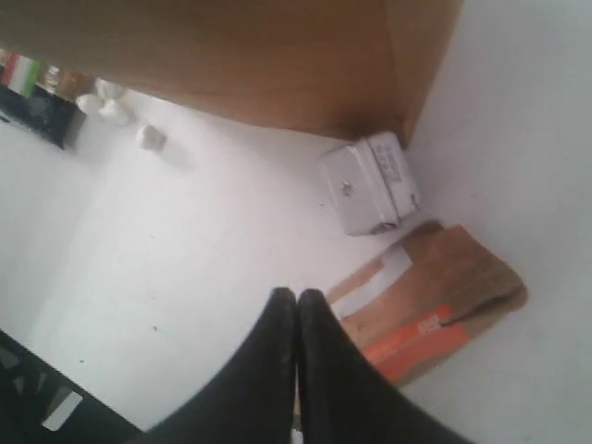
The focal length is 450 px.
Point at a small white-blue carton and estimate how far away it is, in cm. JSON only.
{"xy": [370, 185], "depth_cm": 23.7}
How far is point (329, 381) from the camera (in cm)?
7.5
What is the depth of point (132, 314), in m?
0.382
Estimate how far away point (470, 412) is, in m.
0.322
